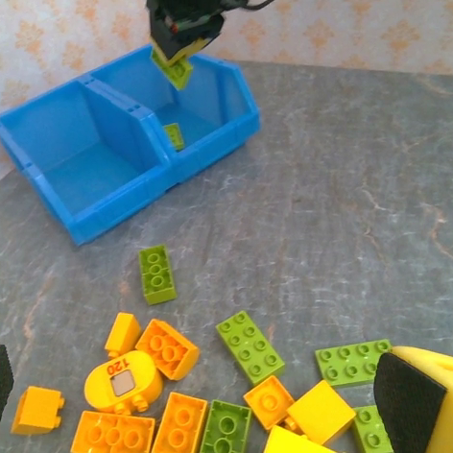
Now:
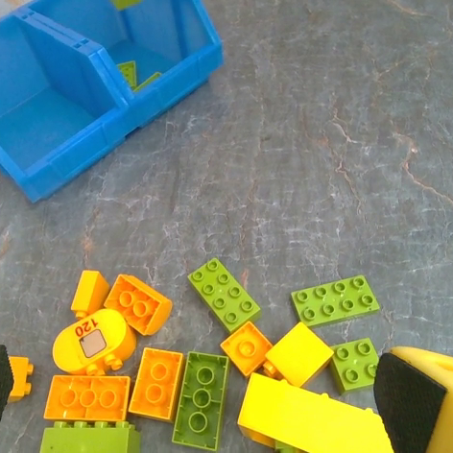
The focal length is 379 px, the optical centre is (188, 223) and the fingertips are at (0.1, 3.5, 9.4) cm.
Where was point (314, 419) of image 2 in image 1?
out of view
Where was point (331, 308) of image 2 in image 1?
[354, 370]
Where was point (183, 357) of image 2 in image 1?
[207, 405]
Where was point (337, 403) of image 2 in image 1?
out of view
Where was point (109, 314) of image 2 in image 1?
[140, 356]
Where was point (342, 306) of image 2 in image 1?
[365, 369]
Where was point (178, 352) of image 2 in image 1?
[203, 399]
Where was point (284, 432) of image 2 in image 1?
out of view
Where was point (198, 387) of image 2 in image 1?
[219, 436]
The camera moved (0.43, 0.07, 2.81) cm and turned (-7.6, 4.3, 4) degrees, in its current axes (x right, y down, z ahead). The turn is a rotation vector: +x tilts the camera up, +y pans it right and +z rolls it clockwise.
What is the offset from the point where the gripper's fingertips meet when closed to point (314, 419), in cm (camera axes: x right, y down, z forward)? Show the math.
Match in image 1: out of view, so can't triangulate
Estimated depth: about 21.7 cm
Right of the camera: about 7.3 cm
Down from the camera: about 11.4 cm
Offset = (right, down, depth) - fingertips = (7.3, 11.4, 21.7) - (0.1, 3.5, 9.4) = (7.2, 7.9, 12.3) cm
If I closed now, would that point be between the fingertips? no
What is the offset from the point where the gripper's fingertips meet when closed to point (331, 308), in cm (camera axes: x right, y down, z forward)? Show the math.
Match in image 1: (354, 370)
Lens distortion: small
Corrected for the turn = (354, 370) rotated by (7.6, -4.3, -4) degrees = (323, 301)
Shift in x = 323 - 331 = -8 px, too small to triangulate
Estimated depth: about 30.6 cm
Right of the camera: about 11.7 cm
Down from the camera: about 6.9 cm
Offset = (right, down, depth) - fingertips = (11.7, 6.9, 30.6) - (0.1, 3.5, 9.4) = (11.6, 3.4, 21.2) cm
If I closed now, would that point be between the fingertips? no
